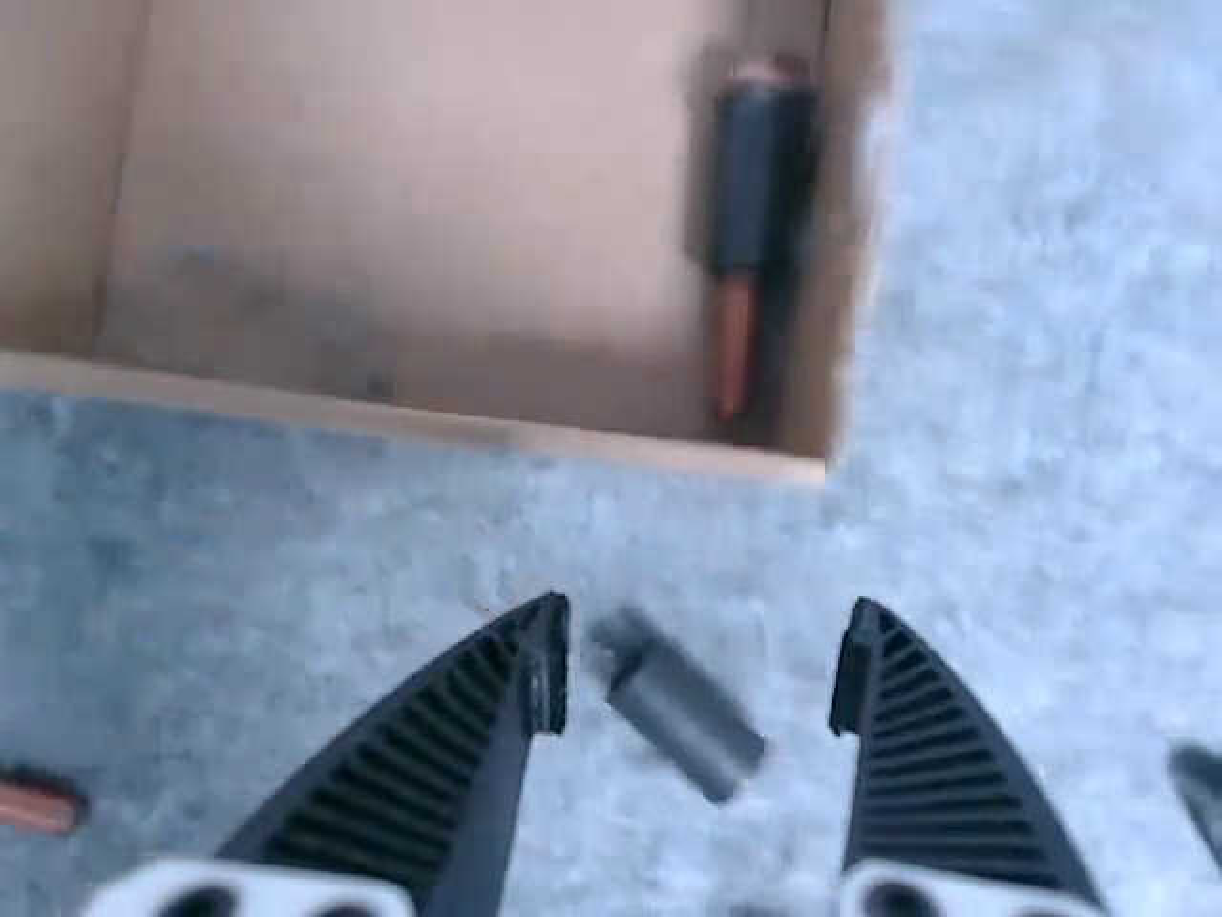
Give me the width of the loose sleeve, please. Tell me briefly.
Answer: Close to 0.019 meters.
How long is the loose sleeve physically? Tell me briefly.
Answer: I'd say 0.046 meters.
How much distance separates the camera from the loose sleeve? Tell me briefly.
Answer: It's roughly 0.176 meters from the lens.
